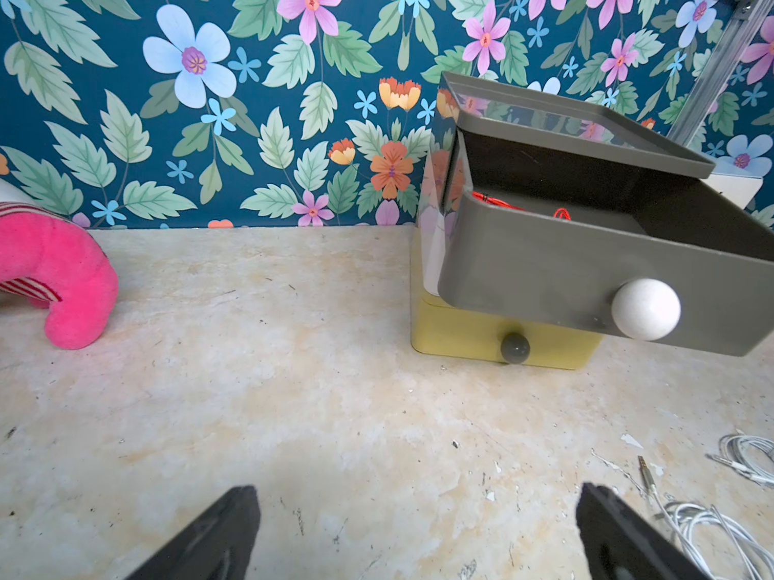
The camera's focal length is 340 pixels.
Is `depth(the yellow bottom tier at (460,331)) - depth(the grey top tier at (534,276))` negative or positive?
(A) negative
(B) positive
(B) positive
If the grey top tier at (534,276) were shoved to the right across the picture, would it head toward the edge or the middle?
(A) the middle
(B) the edge
(B) the edge
Suppose both were swapped for identical balls at the same spots. Which ball would appear tinier, the grey top tier at (534,276) or the yellow bottom tier at (460,331)?
(A) the grey top tier
(B) the yellow bottom tier
(B) the yellow bottom tier
